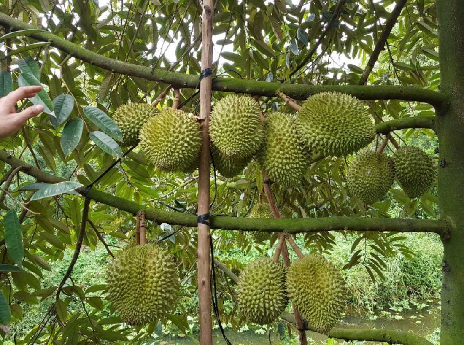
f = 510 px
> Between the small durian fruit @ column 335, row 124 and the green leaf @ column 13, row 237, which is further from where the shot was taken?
small durian fruit
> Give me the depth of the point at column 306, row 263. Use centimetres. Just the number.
154.8
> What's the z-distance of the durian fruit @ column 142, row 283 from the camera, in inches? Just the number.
56.7
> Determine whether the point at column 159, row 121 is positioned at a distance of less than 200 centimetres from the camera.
Yes.
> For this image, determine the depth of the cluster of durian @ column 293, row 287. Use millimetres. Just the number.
1521
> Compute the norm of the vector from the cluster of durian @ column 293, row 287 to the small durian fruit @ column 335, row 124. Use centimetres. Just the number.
50.9
